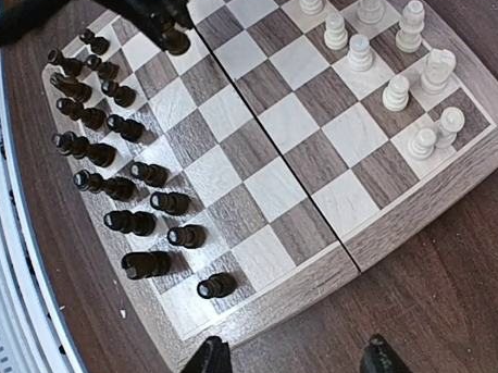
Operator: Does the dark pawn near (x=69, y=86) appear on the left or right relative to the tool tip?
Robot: Left.
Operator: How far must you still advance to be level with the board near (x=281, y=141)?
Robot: 0.149 m.
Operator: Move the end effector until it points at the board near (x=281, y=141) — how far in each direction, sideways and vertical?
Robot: Left by 0.007 m and up by 0.003 m.
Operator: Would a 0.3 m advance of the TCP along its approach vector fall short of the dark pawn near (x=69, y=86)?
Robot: No.
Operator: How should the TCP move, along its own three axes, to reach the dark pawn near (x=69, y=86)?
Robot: Left by 0.167 m, up by 0.037 m and forward by 0.179 m.
